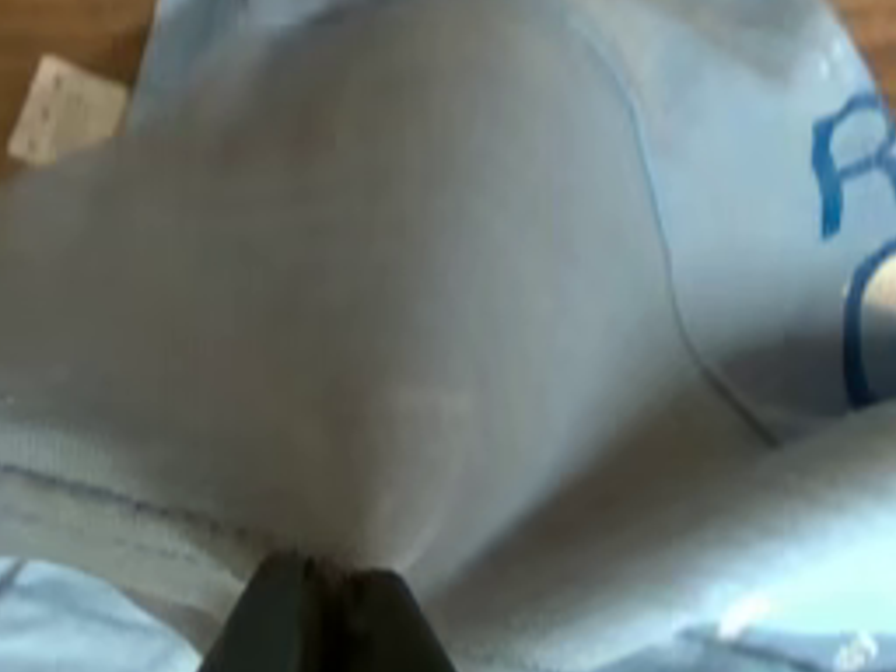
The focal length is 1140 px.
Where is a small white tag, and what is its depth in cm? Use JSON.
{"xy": [75, 103], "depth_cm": 28.0}
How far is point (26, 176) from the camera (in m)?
0.284
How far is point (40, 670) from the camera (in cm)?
32.4
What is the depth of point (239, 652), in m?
0.074
